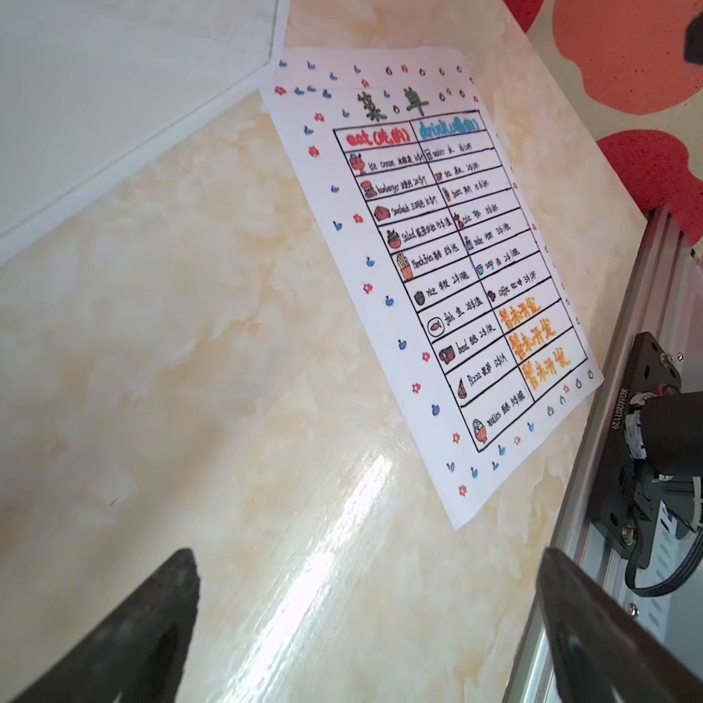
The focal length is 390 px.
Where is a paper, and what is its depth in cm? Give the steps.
Pixel: (383, 123)
Endpoints: (351, 50), (529, 453)
Size in the image = √((529 - 351)² + (453 - 50)²) = 441 px
Real size ≈ 29.7 cm
Distance = focal length × real size / size in the image = 390 × 29.7 / 441 = 26.3 cm
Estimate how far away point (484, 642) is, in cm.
23.0
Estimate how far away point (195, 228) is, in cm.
19.7
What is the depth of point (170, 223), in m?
0.191
